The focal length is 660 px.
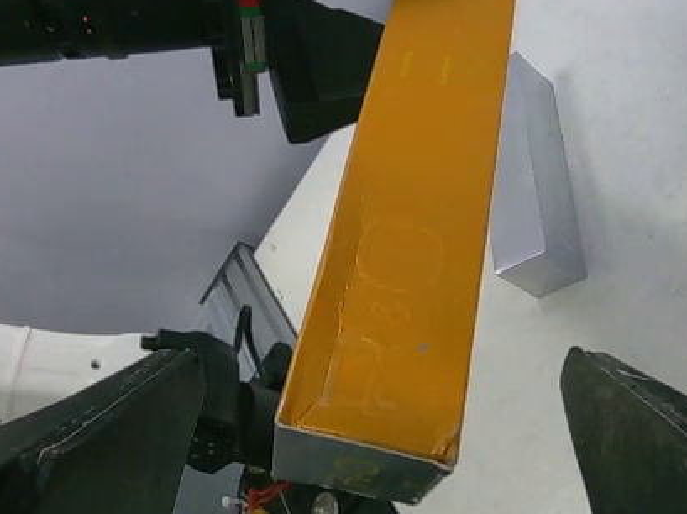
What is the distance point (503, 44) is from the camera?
0.683 feet

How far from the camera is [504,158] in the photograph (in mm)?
434

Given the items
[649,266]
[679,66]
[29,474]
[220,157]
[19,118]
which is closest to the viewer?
[29,474]

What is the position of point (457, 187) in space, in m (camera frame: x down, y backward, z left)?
(-0.019, -0.177, -0.031)

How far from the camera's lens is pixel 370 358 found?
0.151 metres

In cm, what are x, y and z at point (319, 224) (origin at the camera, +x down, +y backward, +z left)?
(-3.3, -67.1, 2.3)

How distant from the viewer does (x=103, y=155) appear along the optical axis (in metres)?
0.692

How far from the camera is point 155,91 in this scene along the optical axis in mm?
682

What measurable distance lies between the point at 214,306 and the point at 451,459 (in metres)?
0.668

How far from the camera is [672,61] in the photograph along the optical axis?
0.408 m

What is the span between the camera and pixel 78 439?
0.097 m

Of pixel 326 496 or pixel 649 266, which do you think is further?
pixel 326 496

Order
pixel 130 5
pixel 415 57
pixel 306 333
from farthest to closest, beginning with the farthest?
pixel 130 5
pixel 415 57
pixel 306 333

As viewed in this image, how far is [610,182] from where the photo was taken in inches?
16.17

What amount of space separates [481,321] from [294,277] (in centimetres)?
26.0

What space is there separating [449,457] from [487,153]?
0.087m

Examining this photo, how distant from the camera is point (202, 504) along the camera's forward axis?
0.640m

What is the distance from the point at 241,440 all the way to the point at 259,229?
35.3 cm

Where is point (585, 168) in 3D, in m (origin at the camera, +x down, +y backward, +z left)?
(-0.059, -0.431, -0.161)

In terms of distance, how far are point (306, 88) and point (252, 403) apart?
12.35 inches

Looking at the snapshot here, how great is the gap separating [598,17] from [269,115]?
378mm

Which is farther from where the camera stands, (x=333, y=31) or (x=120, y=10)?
(x=333, y=31)

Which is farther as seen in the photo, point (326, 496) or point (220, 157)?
point (220, 157)
